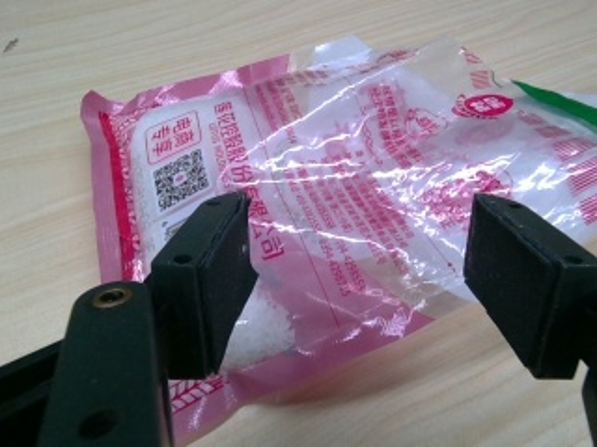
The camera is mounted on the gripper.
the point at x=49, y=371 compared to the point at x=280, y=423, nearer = the point at x=49, y=371
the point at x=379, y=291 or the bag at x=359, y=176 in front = the point at x=379, y=291
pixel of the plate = no plate visible
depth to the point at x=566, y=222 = 13 cm
